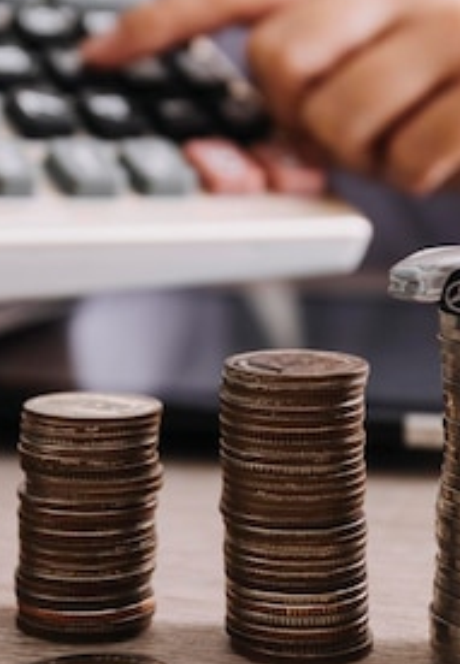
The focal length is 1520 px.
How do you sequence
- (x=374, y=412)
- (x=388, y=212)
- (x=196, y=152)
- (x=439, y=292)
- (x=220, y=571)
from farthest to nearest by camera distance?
1. (x=388, y=212)
2. (x=196, y=152)
3. (x=374, y=412)
4. (x=220, y=571)
5. (x=439, y=292)

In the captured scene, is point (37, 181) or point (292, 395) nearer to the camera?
point (292, 395)

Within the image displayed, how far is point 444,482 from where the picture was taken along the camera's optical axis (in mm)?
362

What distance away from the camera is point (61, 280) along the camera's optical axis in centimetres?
55

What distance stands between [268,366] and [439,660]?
0.08 meters

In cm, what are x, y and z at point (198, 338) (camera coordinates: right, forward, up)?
(-1, 72, 0)

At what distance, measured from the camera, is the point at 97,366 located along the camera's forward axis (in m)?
0.64

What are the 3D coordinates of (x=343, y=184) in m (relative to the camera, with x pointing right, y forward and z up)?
(0.09, 1.15, 0.11)

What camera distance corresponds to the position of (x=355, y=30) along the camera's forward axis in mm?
673

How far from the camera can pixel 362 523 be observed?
15.0 inches

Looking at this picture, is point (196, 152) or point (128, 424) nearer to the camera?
point (128, 424)

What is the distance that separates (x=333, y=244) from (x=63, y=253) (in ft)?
0.41

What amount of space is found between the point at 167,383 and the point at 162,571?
168 mm

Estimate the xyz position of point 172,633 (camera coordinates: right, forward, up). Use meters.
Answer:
(-0.01, 0.39, -0.08)

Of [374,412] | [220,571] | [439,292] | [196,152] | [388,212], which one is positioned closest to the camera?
[439,292]

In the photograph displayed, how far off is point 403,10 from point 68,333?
22 cm

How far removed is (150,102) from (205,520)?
26 centimetres

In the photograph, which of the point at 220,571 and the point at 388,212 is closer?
the point at 220,571

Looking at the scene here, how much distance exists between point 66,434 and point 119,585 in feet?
0.13

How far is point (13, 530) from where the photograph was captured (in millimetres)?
476

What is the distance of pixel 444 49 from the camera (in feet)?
2.15

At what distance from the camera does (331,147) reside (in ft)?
2.21

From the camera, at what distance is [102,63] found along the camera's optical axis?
69 cm
